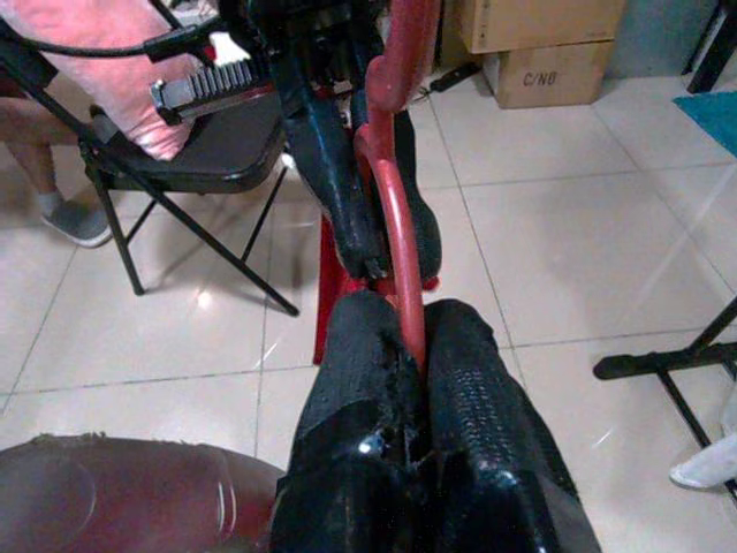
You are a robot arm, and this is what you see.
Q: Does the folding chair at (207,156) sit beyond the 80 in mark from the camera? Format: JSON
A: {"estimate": false}
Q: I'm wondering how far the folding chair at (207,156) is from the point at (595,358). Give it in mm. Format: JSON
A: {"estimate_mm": 861}
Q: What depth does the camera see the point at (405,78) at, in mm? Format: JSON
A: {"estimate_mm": 72}
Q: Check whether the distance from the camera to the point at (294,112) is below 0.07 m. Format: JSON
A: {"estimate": false}
